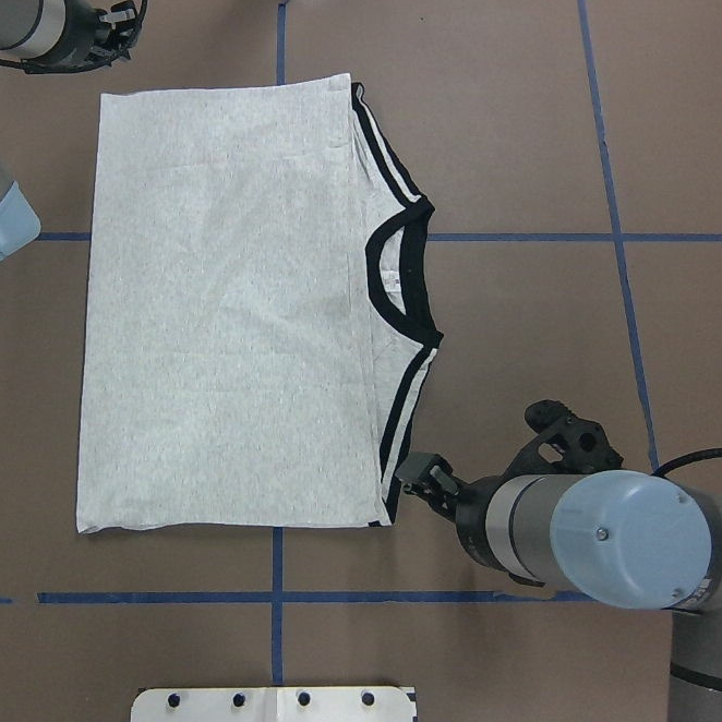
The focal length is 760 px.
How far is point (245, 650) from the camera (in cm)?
73.8
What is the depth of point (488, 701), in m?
0.729
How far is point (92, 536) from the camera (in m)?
0.773
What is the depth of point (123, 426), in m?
0.815
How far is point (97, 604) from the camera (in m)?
0.754
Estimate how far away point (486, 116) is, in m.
0.969
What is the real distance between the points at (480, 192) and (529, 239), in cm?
8.4
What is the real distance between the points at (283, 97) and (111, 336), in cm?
36.3
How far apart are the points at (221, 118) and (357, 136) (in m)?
0.167
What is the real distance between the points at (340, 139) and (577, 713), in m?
0.663
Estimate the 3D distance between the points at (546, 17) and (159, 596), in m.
0.868
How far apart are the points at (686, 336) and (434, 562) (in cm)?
38.6
